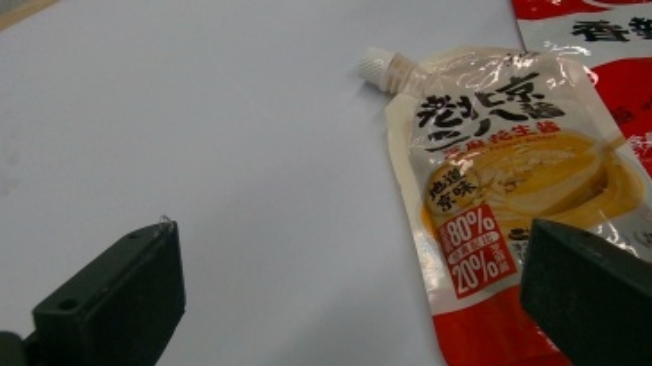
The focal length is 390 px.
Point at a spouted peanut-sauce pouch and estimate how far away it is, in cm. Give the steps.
Pixel: (506, 196)
Endpoints: (411, 224), (638, 158)
Size in pixels = sqrt((638 - 411)^2 + (224 - 158)^2) = 236 px
Actual size ≈ 8.7 cm
Distance = focal length * actual size / size in pixels = 390 * 8.7 / 236 = 14.4 cm
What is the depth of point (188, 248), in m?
0.177
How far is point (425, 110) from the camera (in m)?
0.190
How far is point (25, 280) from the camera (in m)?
0.181
